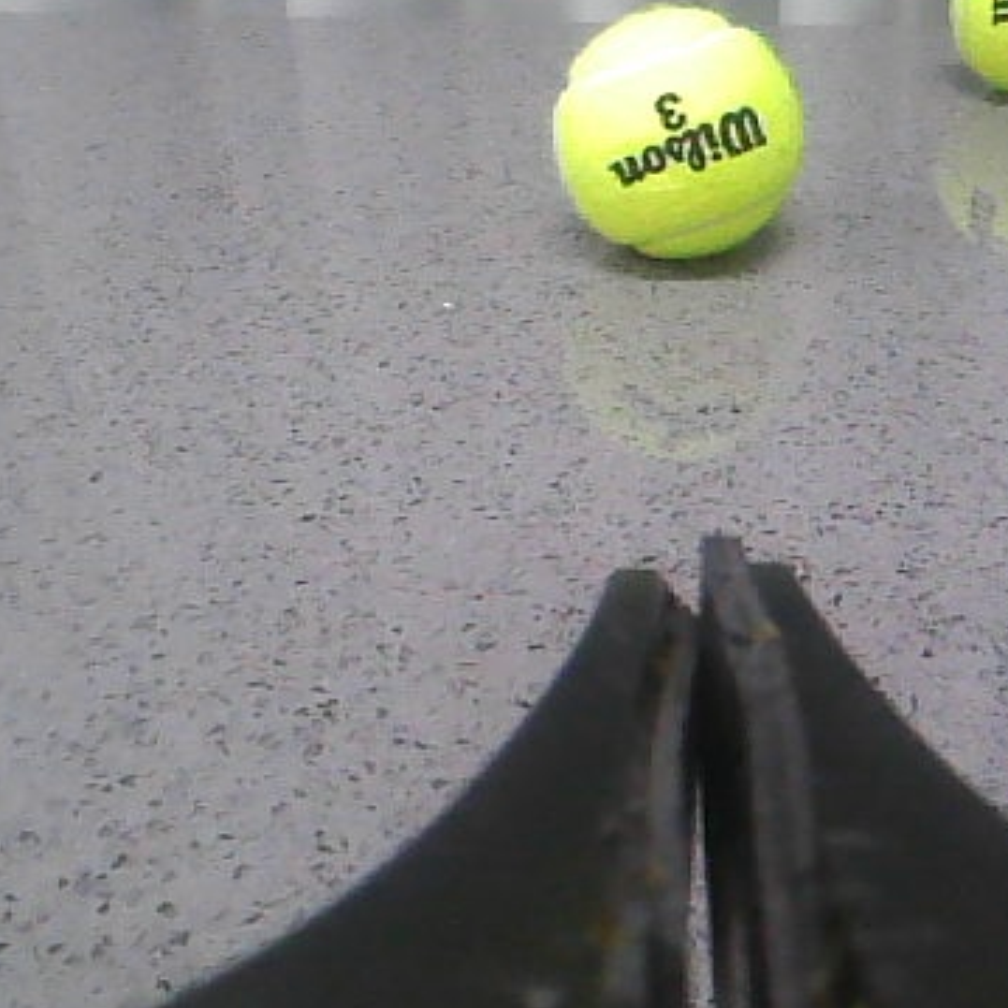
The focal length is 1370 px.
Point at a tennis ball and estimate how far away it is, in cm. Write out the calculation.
Pixel: (680, 110)
Opposite edges: (678, 7), (678, 256)
Size in pixels = 256 - 7 = 249 px
Real size ≈ 6.7 cm
Depth = focal length · real size / size in pixels = 1370 · 6.7 / 249 = 36.9 cm
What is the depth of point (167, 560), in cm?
25.6
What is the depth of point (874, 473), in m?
0.284
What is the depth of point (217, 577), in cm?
25.2
